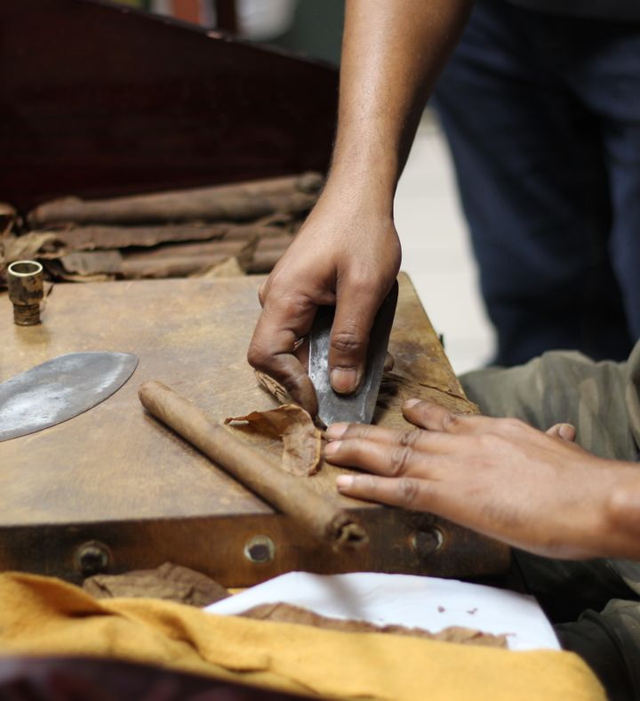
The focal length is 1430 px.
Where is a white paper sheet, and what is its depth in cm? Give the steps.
Pixel: (405, 604)
Edge pixels: (208, 607), (547, 620)
Span in pixels = √((547 - 208)² + (620 - 607)²) = 339 px
True span ≈ 19.7 cm
Depth = focal length · true span / span in pixels = 1430 · 19.7 / 339 = 83.1 cm
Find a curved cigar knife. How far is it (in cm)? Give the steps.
Pixel: (372, 371)
Edge pixels: (333, 423), (396, 282)
Span in pixels = √((396 - 333)² + (423 - 282)²) = 154 px
True span ≈ 10.0 cm
Depth = focal length · true span / span in pixels = 1430 · 10.0 / 154 = 92.9 cm
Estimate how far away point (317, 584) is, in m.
0.839
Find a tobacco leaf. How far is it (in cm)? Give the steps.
Pixel: (365, 626)
Edge pixels: (243, 613), (507, 645)
Span in pixels = √((507 - 243)² + (645 - 613)²) = 266 px
True span ≈ 15.1 cm
Depth = focal length · true span / span in pixels = 1430 · 15.1 / 266 = 81.2 cm
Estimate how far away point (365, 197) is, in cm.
98.8
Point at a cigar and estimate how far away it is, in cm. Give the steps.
Pixel: (253, 469)
Edge pixels: (140, 389), (364, 543)
Span in pixels = √((364 - 140)² + (543 - 389)²) = 272 px
True span ≈ 16.1 cm
Depth = focal length · true span / span in pixels = 1430 · 16.1 / 272 = 84.6 cm
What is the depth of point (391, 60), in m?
1.058
